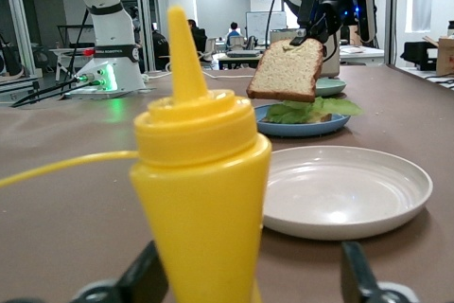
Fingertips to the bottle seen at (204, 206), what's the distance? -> 75 mm
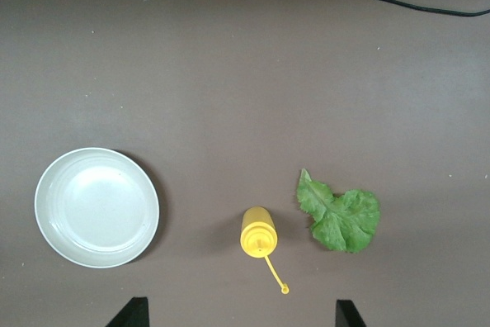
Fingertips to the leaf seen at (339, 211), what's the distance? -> 401 mm
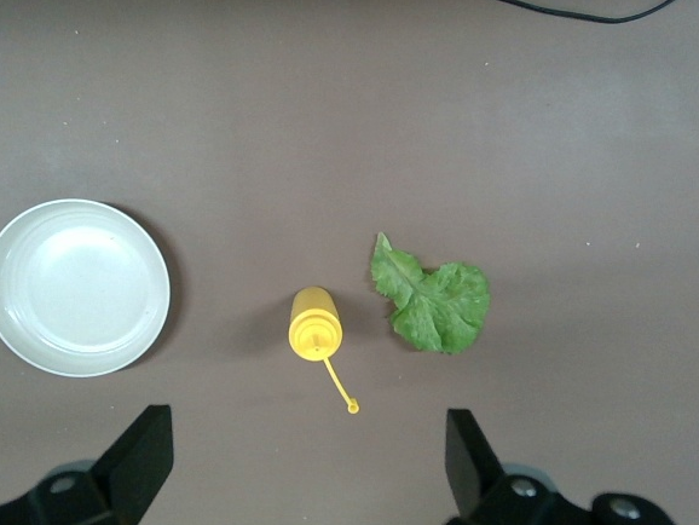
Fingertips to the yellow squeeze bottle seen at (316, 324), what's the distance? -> 243 mm
